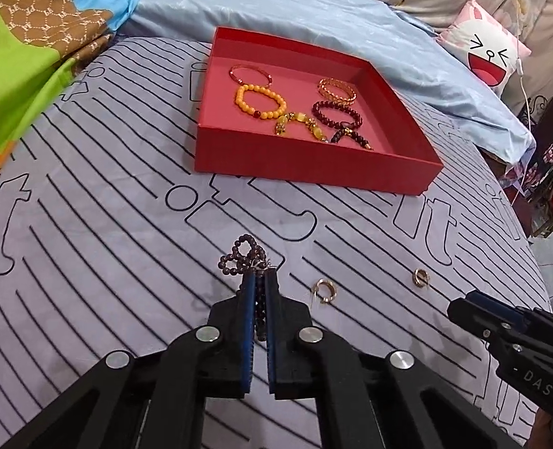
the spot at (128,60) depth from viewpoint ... 12.3 inches
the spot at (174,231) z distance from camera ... 7.9 inches
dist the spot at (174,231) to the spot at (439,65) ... 33.3 inches
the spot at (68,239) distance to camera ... 6.6 inches
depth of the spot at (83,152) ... 8.3 inches
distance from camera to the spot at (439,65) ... 25.9 inches
